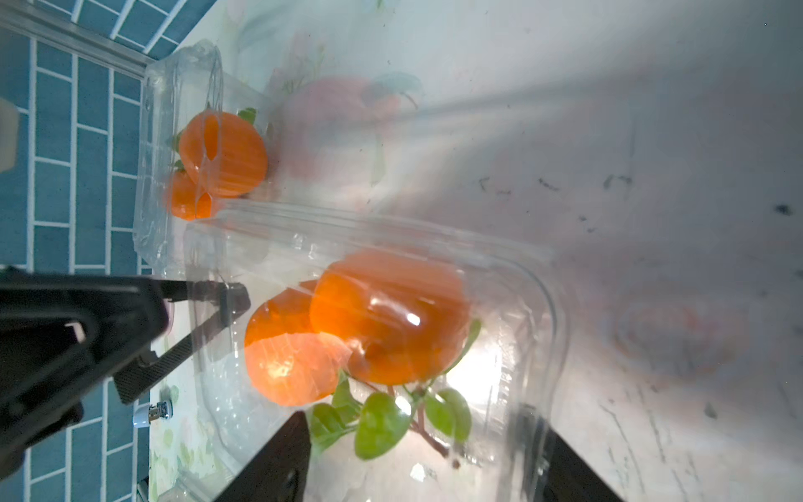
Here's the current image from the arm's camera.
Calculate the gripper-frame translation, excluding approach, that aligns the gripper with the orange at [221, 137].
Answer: left: 5.9 inches, up: 2.7 inches
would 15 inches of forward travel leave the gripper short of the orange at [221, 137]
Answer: no
